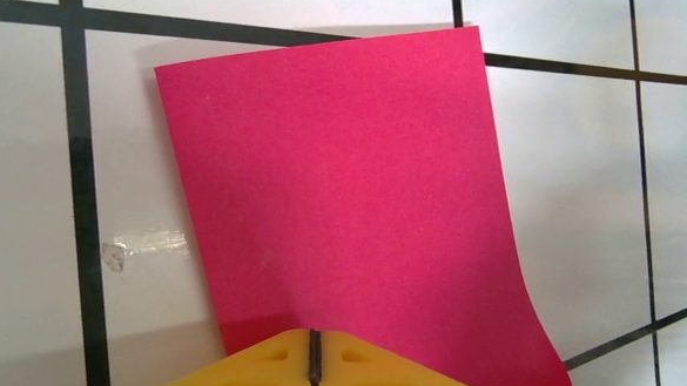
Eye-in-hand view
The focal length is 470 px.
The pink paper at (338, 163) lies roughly 0.043 meters from the fingertips.
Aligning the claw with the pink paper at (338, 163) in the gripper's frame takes 0.005 meters right and 0.028 meters up.
